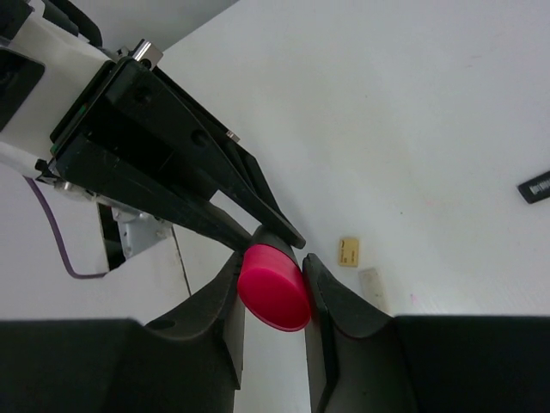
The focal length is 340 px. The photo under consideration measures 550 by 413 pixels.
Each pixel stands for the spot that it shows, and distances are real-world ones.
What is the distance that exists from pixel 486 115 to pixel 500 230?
0.14 meters

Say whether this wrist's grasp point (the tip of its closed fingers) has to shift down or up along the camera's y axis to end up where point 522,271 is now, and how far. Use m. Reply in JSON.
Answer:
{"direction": "down", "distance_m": 0.041}

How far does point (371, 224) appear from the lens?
413 millimetres

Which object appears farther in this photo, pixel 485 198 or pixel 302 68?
pixel 302 68

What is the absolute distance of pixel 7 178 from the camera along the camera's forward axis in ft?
2.26

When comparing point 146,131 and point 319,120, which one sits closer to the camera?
point 146,131

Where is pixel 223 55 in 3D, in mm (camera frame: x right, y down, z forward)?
(-98, -268, 587)

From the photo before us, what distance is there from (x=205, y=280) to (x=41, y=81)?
1.170ft

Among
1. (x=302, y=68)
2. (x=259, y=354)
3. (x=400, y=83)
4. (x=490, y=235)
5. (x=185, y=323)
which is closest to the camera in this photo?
(x=185, y=323)

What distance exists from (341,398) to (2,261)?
769mm

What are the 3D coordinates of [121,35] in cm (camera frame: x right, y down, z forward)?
(-32.3, -35.4, 68.5)

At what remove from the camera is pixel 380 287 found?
0.38 metres

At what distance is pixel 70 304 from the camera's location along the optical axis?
53.4cm

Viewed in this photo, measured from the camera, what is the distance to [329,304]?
0.09m

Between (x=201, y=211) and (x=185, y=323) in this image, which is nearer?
(x=185, y=323)

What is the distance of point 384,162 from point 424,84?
0.12 meters

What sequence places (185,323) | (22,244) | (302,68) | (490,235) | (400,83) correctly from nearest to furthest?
(185,323) → (490,235) → (400,83) → (302,68) → (22,244)

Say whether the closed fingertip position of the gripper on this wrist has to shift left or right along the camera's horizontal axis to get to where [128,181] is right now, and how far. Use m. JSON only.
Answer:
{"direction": "left", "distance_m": 0.072}

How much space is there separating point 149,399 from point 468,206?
411 millimetres

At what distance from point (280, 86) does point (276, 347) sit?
37.5cm

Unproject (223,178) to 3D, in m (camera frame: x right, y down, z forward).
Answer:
(-0.029, -0.016, 0.177)

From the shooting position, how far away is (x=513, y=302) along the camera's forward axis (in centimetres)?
34.0

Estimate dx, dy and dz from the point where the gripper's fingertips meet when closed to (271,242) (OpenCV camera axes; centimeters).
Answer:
(-0.2, -0.8, 1.2)

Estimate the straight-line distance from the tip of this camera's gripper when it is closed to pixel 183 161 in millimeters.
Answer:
87

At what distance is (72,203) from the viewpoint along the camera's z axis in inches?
23.66

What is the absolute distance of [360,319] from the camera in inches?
3.04

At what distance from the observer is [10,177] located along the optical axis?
68.5 centimetres
